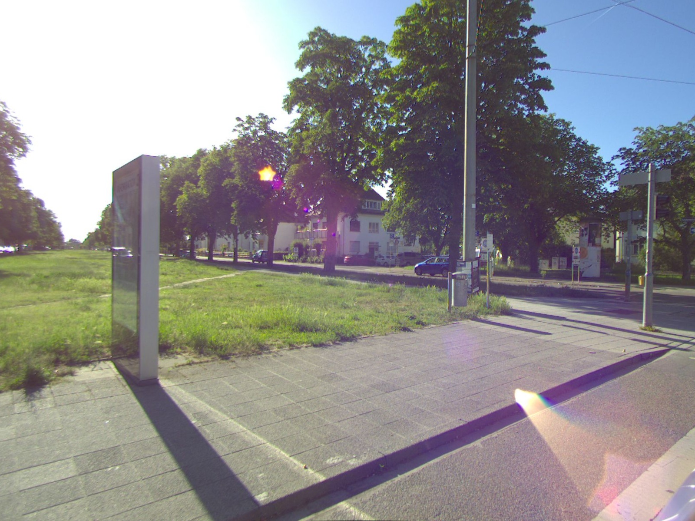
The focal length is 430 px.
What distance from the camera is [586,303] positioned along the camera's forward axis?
12.9 m

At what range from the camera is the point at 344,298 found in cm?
1225

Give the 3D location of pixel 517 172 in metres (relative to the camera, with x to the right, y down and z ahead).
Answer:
(6.84, -3.42, 17.12)

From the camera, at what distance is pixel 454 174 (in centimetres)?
1763

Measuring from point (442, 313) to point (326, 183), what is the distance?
51.5ft

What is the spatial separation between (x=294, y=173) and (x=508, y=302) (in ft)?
52.2

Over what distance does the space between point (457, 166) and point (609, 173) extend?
17.2 m

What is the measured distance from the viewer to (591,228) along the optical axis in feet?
92.7

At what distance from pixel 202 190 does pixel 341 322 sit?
125 ft

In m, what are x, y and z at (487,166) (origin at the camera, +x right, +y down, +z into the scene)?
(5.38, -3.49, 16.35)

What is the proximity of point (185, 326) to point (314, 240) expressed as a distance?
166 ft

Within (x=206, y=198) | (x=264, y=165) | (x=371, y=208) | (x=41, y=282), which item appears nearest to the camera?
(x=41, y=282)

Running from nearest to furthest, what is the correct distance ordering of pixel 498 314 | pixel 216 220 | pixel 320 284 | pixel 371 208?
pixel 498 314
pixel 320 284
pixel 216 220
pixel 371 208

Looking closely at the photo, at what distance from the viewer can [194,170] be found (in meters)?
53.4

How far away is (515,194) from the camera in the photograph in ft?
51.5

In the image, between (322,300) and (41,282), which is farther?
(41,282)

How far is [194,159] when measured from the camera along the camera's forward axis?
51748mm

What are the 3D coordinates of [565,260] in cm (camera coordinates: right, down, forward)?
(2627, -3, 5114)

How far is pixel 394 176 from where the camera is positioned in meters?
17.2

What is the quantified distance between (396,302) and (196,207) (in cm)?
3513

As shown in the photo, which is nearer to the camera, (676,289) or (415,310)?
(415,310)

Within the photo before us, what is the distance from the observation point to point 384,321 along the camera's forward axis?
28.2 ft

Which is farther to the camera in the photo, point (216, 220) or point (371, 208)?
point (371, 208)
